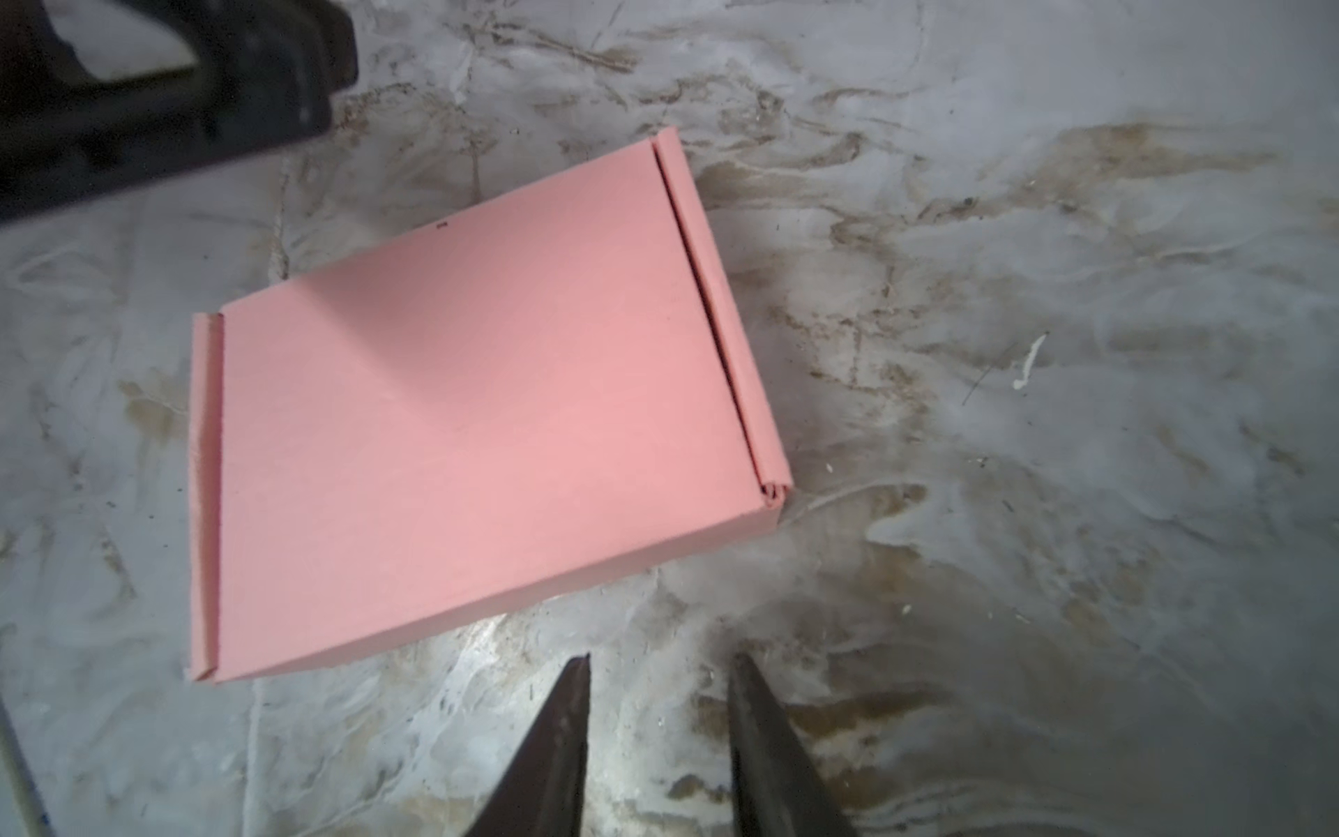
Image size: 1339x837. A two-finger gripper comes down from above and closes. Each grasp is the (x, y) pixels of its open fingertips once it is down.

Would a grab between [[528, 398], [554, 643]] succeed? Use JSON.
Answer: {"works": true}

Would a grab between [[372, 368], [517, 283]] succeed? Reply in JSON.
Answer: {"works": false, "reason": "too_narrow"}

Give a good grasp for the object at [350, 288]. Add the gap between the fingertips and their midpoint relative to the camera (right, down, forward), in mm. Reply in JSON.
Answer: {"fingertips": [[501, 409], [540, 638]], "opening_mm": 66, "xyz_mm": [-42, 29, 142]}

